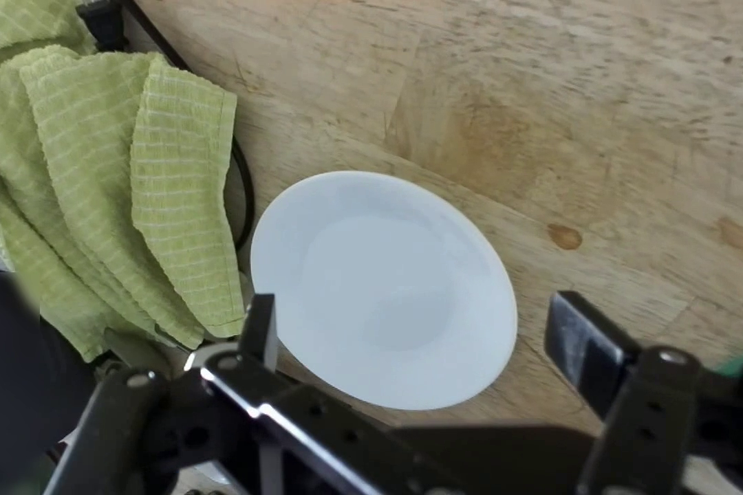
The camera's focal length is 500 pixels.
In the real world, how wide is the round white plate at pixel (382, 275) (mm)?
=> My estimate is 171 mm.
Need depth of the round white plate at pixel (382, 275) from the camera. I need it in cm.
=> Close to 31.6 cm.
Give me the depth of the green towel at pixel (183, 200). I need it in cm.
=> About 32.9 cm from the camera.
